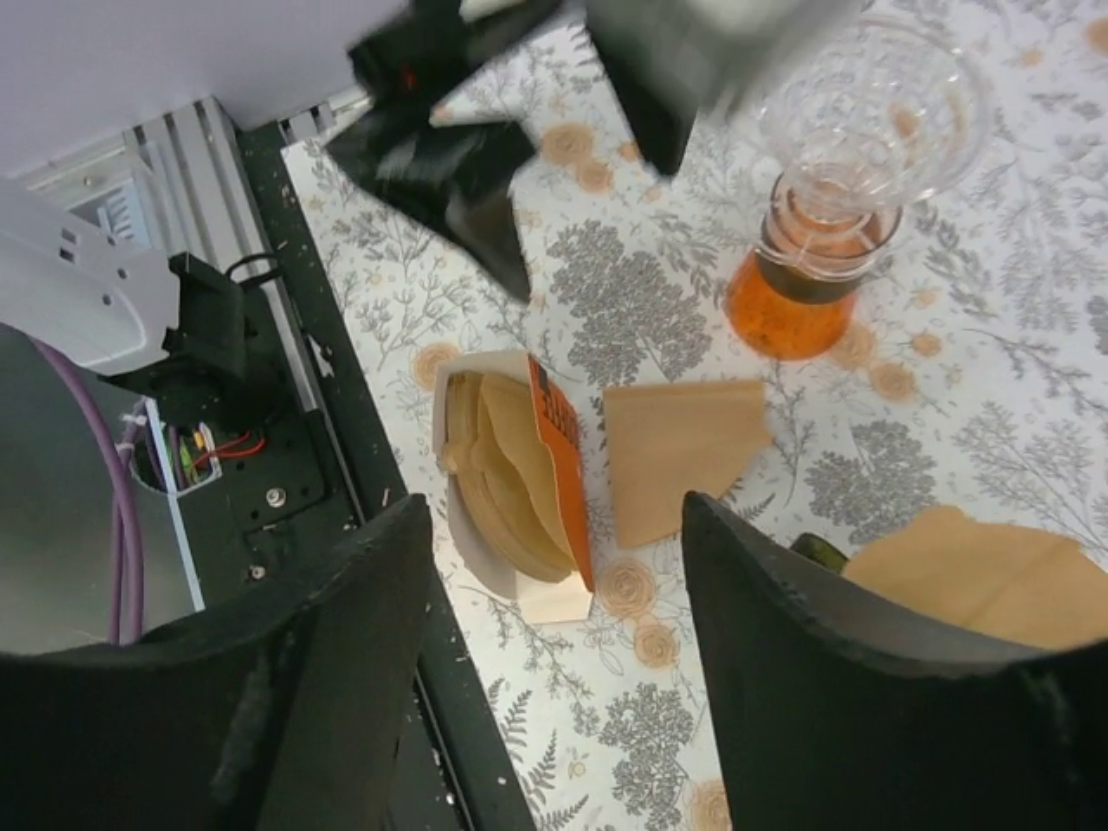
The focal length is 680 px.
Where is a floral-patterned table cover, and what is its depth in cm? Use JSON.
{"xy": [963, 390], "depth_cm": 47.4}
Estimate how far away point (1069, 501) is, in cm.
44.5
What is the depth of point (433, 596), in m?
0.476
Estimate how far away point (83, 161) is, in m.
0.613
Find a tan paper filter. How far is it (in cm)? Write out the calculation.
Location: (679, 437)
Edge pixels: (610, 469), (753, 456)
Apparent size = √((753 − 610)² + (469 − 456)²) = 144 px
Actual size ≈ 9.9 cm
Distance from the camera = focal length × actual size / apparent size = 680 × 9.9 / 144 = 46.8 cm
